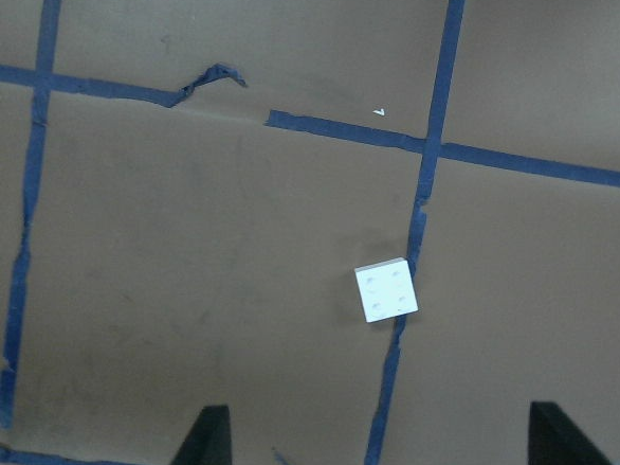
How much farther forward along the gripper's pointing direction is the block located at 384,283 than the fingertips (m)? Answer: 0.137
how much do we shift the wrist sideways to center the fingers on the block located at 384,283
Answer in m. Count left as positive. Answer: -0.014
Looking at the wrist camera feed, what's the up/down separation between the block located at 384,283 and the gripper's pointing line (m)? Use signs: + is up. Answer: 0.016
